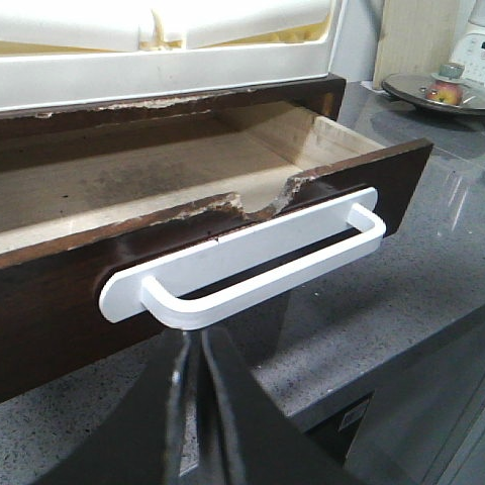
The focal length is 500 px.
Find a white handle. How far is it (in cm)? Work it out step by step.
Location: (134, 290)
Edges: (232, 234), (255, 304)
Apparent span = sqrt((255 - 232)^2 + (304 - 234)^2) = 74 px
Physical span: about 3.8 cm
Distance = focal length * physical span / apparent span = 500 * 3.8 / 74 = 25.7 cm
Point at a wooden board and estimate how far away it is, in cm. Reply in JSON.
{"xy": [415, 39], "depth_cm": 111.7}
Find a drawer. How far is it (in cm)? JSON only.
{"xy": [29, 219], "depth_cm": 33.2}
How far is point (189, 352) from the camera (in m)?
0.10
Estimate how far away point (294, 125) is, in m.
0.45
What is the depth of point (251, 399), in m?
0.08
